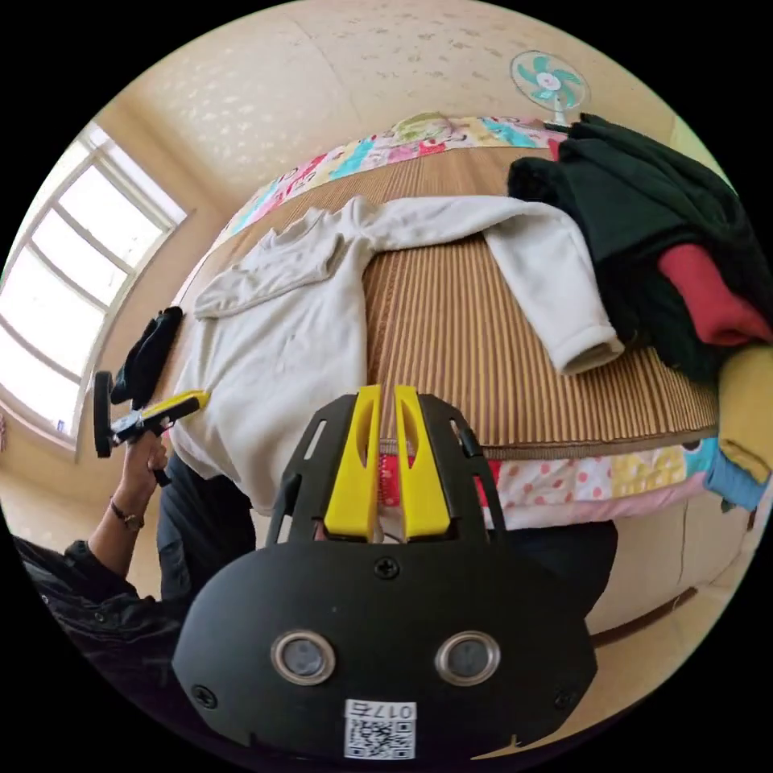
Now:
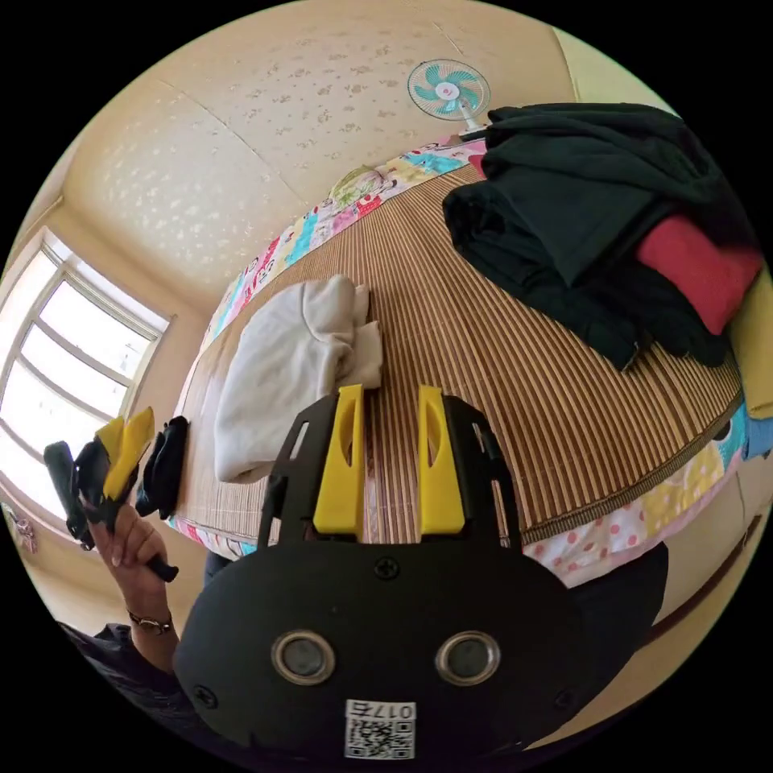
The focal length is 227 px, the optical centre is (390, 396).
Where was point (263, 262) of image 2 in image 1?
[303, 172]
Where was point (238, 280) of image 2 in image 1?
[271, 185]
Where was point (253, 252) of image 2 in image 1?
[294, 162]
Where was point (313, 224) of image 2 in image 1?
[367, 149]
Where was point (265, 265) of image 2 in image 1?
[304, 176]
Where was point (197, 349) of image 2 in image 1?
[210, 244]
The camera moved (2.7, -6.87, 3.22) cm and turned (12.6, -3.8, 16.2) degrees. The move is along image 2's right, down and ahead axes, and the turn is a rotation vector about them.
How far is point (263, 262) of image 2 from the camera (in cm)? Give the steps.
In image 1: (303, 172)
Lens distortion: too large to triangulate
Depth ~ 113.6 cm
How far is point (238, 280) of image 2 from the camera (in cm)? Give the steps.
In image 1: (271, 185)
Lens distortion: too large to triangulate
Depth ~ 137.0 cm
